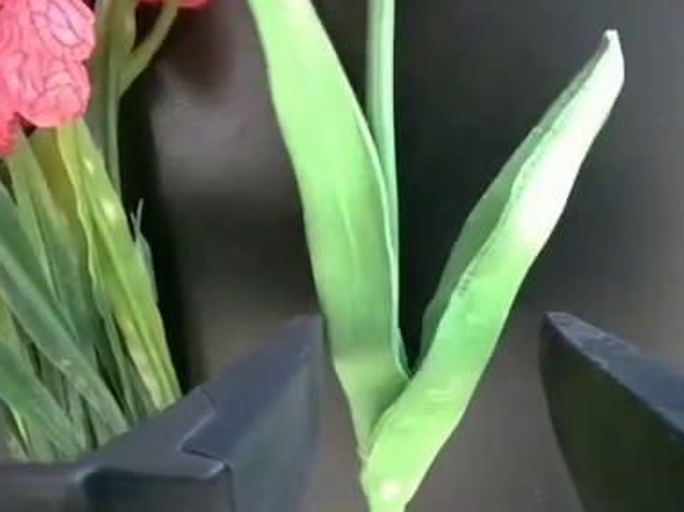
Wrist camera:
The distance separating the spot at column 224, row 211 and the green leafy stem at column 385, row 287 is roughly 36 millimetres.
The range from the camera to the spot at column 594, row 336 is 90 millimetres.
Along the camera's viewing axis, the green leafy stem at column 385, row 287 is 103 millimetres out.
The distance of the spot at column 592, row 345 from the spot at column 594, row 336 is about 5 millimetres.
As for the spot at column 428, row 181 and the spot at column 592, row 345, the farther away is the spot at column 428, row 181.
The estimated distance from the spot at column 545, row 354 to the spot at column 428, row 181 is 39 millimetres.
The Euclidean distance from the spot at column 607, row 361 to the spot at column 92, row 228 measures 87 millimetres.
